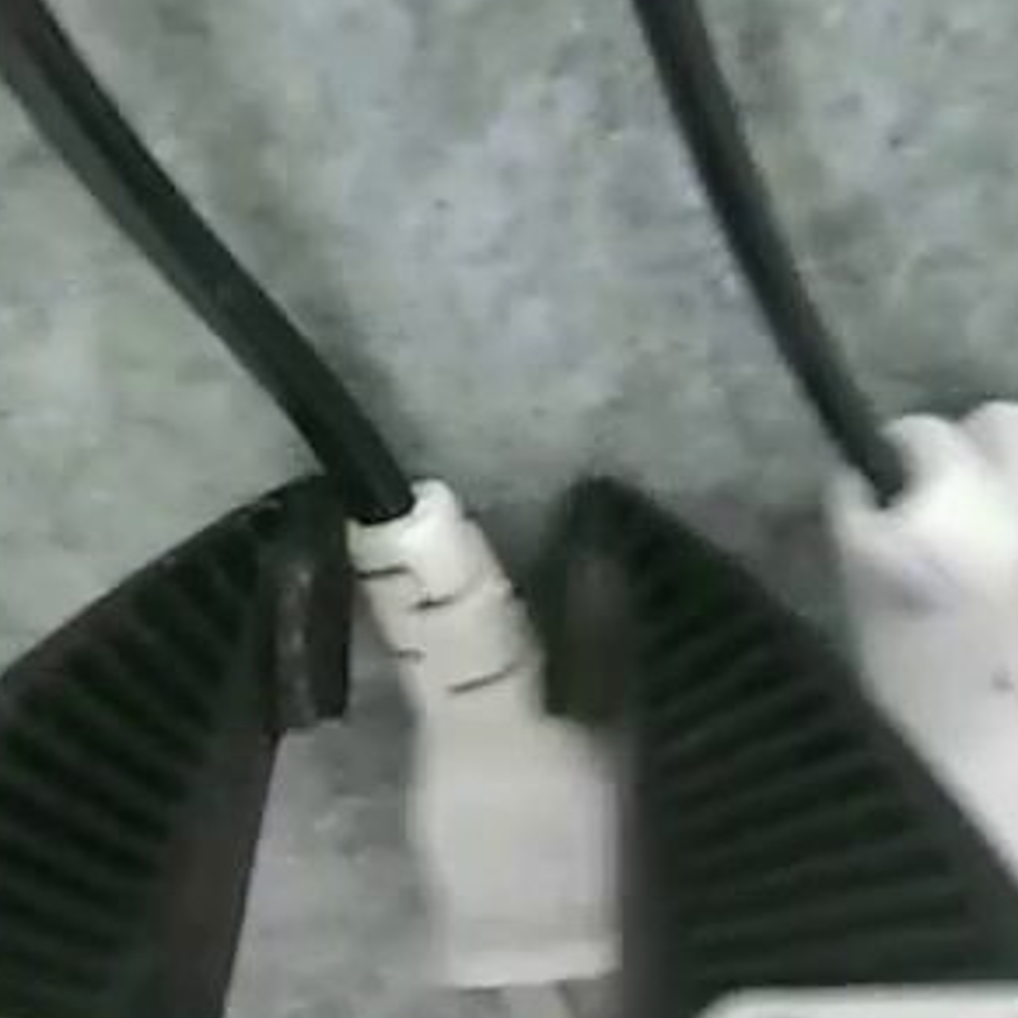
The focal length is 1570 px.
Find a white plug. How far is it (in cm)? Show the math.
Pixel: (512, 830)
Edges: (442, 487), (547, 980)
Apparent span = sqrt((547 - 442)**2 + (980 - 487)**2) = 504 px
Physical span ~ 3.8 cm
Distance = focal length * physical span / apparent span = 1570 * 3.8 / 504 = 11.8 cm
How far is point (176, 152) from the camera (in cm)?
10.4
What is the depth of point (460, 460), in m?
0.12
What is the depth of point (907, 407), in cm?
11.8
